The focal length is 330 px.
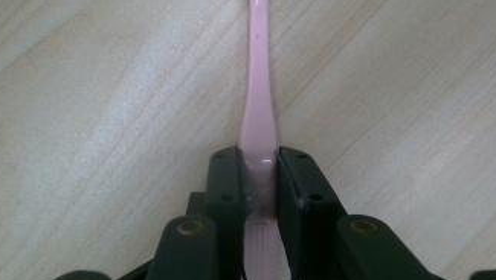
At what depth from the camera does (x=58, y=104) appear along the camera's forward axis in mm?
102

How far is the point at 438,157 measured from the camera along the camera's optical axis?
0.120 metres

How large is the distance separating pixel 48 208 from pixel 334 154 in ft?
0.318

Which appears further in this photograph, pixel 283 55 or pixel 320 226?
pixel 283 55

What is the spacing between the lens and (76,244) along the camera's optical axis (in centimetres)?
10.5

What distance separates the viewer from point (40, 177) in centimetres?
10.2

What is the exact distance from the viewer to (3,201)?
0.331ft

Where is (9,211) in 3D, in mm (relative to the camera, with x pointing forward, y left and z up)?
(101, 77, -23)

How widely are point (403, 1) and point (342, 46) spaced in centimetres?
2.5

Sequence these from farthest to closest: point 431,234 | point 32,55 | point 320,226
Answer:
point 431,234 > point 32,55 > point 320,226

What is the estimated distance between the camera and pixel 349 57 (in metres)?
0.114

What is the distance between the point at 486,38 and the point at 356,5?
47mm

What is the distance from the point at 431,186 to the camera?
4.72 inches

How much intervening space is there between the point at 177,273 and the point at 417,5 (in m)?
0.114

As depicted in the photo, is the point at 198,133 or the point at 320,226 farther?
the point at 198,133

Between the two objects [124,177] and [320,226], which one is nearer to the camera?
[320,226]

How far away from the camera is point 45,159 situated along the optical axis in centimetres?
10.2

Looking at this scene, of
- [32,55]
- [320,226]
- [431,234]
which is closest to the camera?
[320,226]

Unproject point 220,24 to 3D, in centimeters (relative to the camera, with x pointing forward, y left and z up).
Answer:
(10.8, 0.9, 3.7)

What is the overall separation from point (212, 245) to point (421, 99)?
0.306 ft

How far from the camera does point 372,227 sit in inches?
2.74

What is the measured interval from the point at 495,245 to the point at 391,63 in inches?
3.06

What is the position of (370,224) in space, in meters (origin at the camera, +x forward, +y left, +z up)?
(0.070, -0.025, -0.018)
